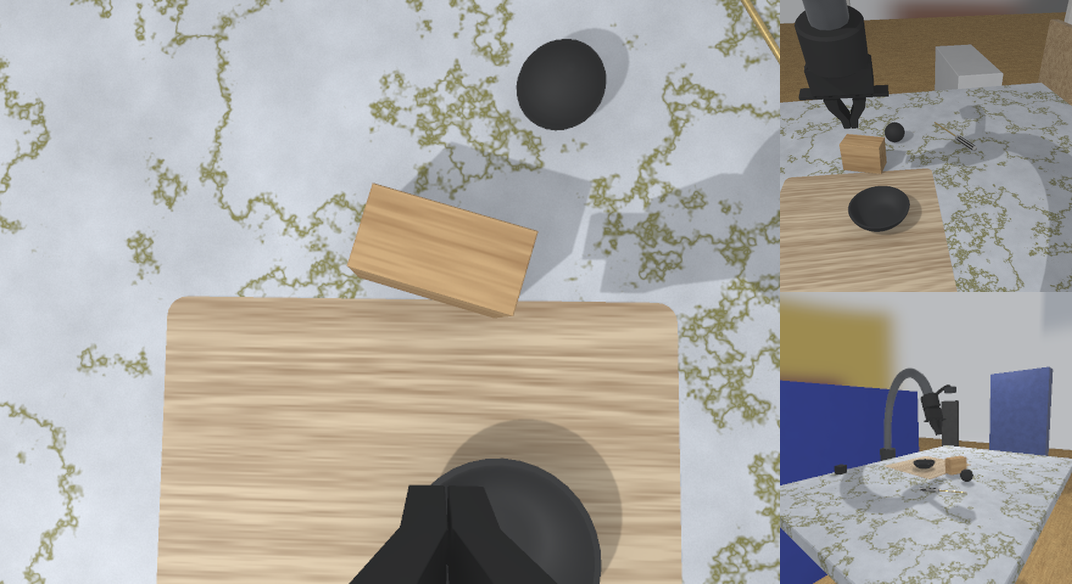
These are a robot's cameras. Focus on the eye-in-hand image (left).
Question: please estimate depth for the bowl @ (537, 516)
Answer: Looks like 28 centimeters.

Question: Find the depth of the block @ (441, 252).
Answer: Maybe 24 centimeters.

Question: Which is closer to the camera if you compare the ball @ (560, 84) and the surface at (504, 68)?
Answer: The ball @ (560, 84) sits closer.

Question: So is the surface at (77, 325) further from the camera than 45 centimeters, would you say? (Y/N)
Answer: N

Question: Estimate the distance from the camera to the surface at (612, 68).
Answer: 30 centimeters.

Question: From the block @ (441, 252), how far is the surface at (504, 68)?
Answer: 13 centimeters or so.

